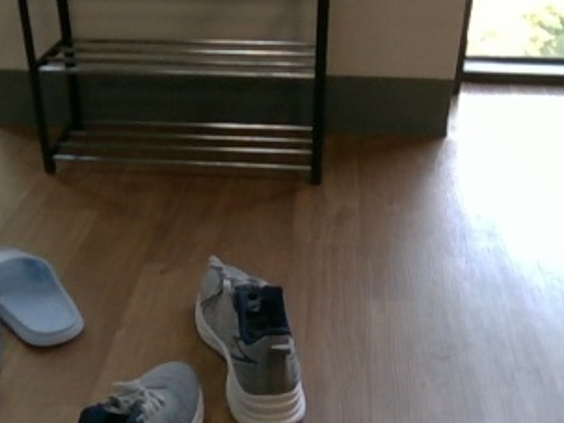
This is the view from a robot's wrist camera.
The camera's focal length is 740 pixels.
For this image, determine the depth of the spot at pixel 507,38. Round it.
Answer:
roughly 81 inches
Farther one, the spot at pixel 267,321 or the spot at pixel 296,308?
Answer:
the spot at pixel 296,308
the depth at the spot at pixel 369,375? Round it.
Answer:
roughly 36 inches
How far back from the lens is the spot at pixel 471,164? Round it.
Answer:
roughly 58 inches
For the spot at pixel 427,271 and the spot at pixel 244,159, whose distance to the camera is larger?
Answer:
the spot at pixel 244,159
